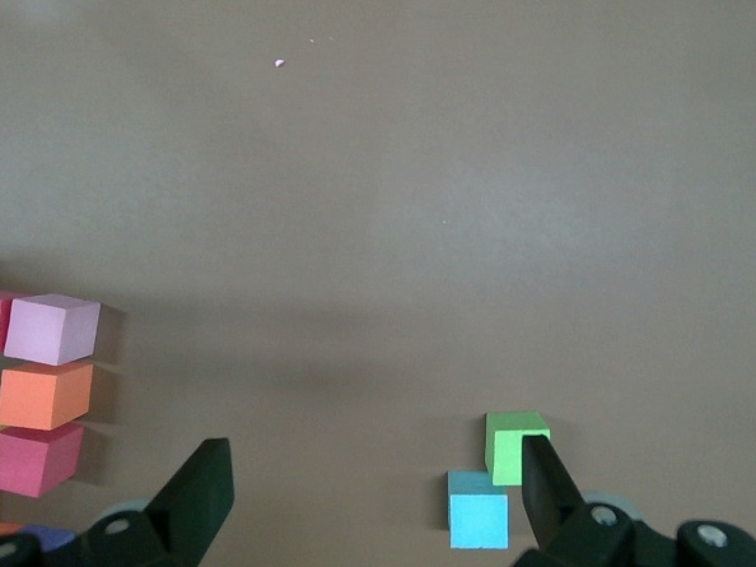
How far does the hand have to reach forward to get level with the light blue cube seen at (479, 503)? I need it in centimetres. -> 33.4 cm or so.
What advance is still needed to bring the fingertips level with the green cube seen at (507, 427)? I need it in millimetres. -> 349 mm along the approach axis.
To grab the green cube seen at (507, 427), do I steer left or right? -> It's right for the green cube seen at (507, 427).
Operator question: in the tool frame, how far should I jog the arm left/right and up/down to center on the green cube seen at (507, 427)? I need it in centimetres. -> In the gripper frame, pointing the fingers straight at the green cube seen at (507, 427) calls for a shift of 11.9 cm to the right and 15.9 cm down.
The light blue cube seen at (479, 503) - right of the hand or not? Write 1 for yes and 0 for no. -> 1
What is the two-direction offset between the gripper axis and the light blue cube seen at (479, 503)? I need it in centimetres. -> Go 8.8 cm to the right and 23.8 cm down.
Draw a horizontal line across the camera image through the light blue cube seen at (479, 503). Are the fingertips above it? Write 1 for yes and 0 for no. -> 1.
